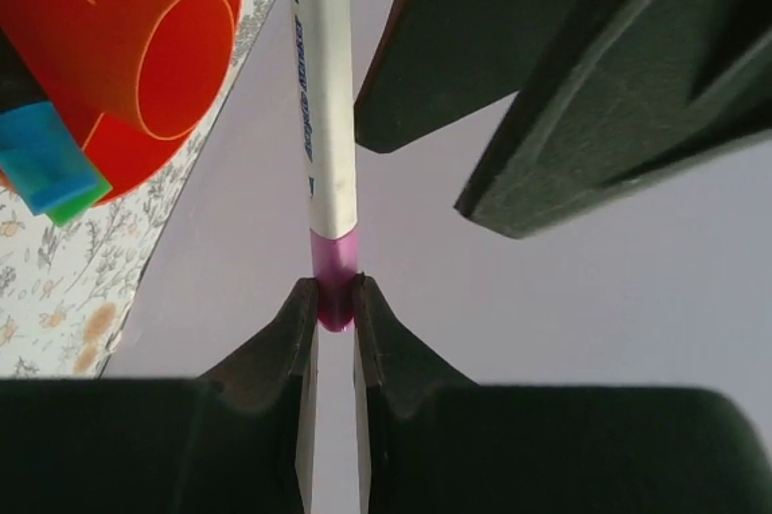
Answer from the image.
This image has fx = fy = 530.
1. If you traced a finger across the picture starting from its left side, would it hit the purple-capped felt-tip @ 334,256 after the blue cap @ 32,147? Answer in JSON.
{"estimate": "yes"}
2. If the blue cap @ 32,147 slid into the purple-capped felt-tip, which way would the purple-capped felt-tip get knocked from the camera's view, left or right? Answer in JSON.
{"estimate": "right"}
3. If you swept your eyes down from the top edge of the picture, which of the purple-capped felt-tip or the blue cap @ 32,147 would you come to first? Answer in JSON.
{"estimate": "the blue cap"}
